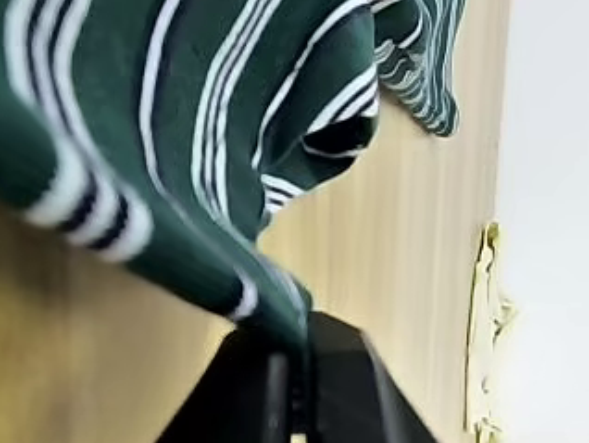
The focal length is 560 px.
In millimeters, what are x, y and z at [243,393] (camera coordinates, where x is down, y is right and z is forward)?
(23, -7, 74)

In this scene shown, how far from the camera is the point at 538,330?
2.089 ft

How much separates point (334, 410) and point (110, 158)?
5.3 centimetres

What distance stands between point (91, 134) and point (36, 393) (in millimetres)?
47

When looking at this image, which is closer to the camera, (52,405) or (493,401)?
(52,405)

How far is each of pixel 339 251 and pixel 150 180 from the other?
13.2cm

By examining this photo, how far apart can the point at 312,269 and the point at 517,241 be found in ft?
1.648

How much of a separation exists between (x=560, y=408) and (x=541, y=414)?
20mm

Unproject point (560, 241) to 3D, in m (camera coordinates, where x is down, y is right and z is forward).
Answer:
(0.024, 0.281, 0.629)

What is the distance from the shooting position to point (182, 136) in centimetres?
11.2

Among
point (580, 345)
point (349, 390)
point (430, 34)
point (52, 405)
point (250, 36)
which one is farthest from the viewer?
point (580, 345)

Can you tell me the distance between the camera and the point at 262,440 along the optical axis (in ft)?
0.217

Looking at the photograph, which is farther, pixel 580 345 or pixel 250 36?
pixel 580 345

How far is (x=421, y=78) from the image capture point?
0.304 m

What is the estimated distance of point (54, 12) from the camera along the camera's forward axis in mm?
83

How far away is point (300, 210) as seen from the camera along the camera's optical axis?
0.597 ft

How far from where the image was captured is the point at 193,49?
11.4 cm

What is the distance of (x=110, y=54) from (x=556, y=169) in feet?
2.022

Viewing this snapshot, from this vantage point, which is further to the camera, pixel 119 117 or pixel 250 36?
pixel 250 36

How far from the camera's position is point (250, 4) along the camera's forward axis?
128mm

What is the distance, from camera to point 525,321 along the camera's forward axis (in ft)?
2.105

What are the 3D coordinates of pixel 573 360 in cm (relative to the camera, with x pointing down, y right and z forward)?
(15.1, 29.9, 62.4)

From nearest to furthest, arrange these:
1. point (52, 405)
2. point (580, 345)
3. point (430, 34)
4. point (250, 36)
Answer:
point (52, 405)
point (250, 36)
point (430, 34)
point (580, 345)
